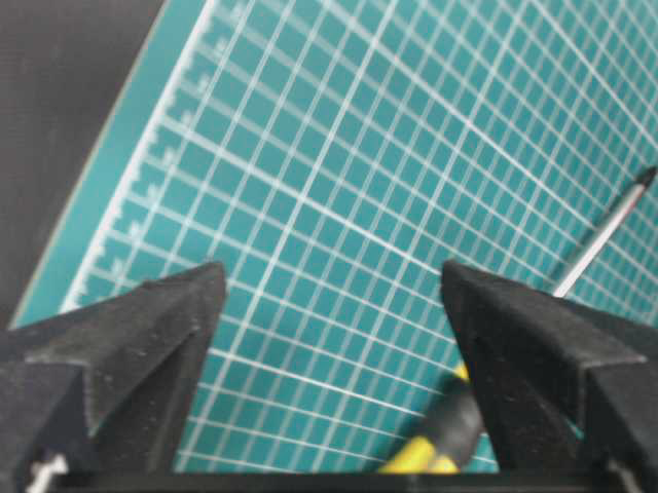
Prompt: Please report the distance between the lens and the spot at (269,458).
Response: about 20.6cm

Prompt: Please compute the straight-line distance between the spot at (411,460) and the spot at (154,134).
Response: about 14.4cm

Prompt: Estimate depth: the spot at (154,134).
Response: about 15.5cm

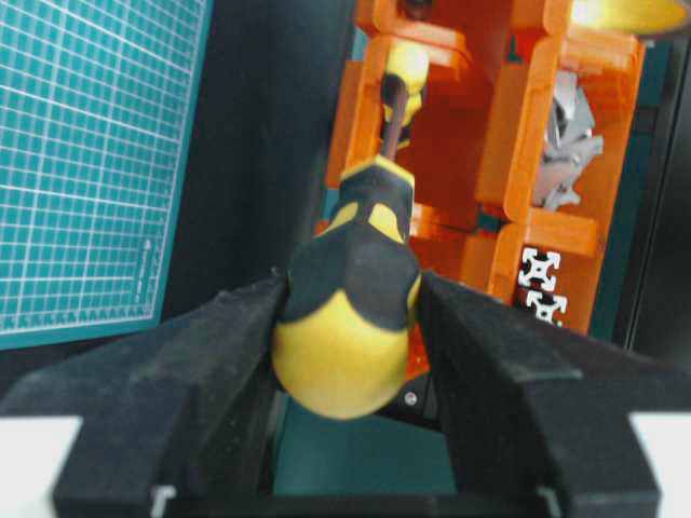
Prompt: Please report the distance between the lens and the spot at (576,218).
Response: about 39.4cm

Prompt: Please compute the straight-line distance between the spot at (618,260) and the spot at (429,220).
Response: about 19.1cm

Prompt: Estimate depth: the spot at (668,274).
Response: about 49.4cm

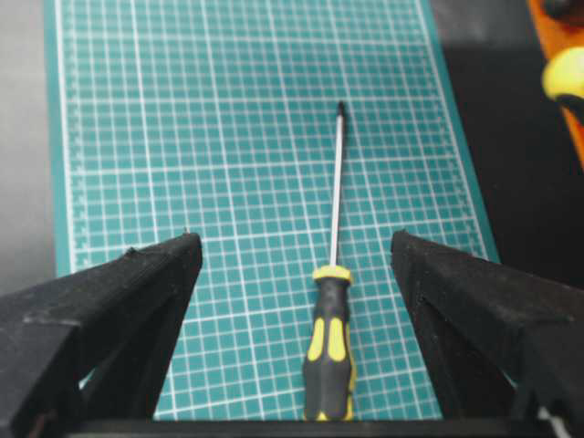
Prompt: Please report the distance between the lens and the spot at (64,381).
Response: about 7.8cm

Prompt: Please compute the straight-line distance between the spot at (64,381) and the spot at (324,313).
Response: about 27.6cm

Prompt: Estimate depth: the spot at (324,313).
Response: about 34.8cm

